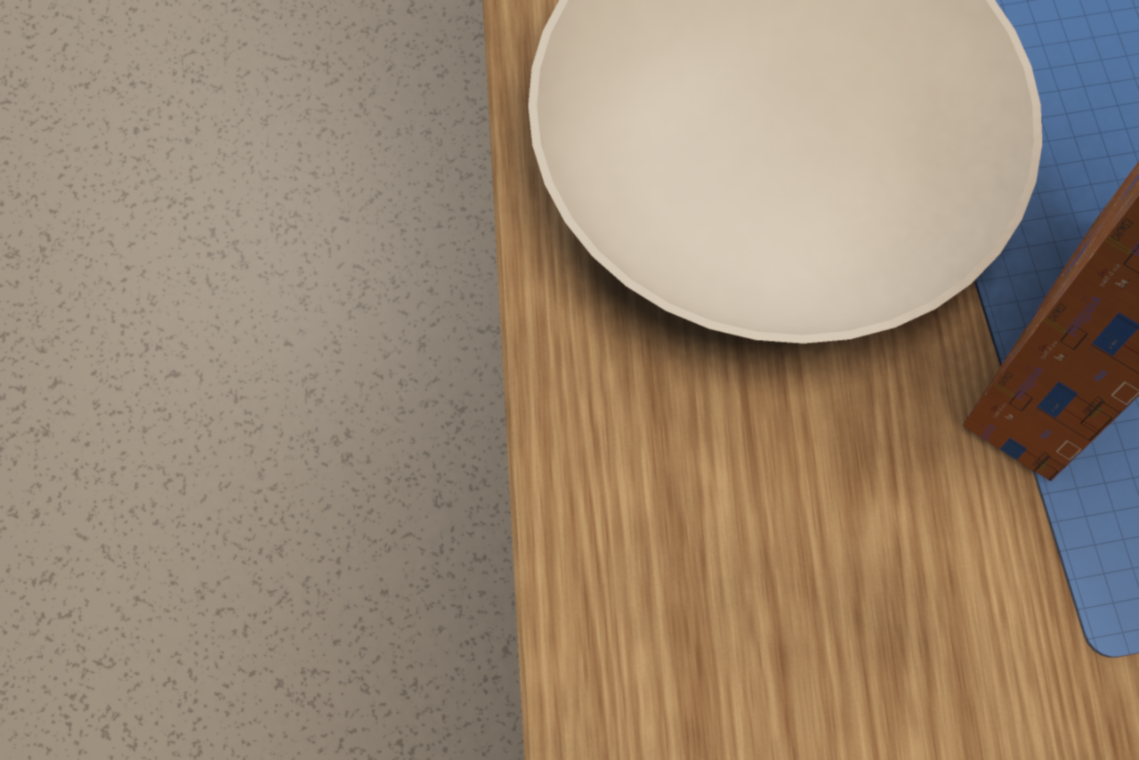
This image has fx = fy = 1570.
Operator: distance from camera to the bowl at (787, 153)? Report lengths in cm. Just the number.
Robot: 60.4
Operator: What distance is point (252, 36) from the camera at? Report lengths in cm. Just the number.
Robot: 138.4
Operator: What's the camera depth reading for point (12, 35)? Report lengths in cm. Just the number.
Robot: 137.9
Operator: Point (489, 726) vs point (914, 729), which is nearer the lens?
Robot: point (914, 729)
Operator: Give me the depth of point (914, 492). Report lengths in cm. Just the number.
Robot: 56.3
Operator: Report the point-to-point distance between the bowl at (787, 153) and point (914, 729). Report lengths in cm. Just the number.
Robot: 22.0
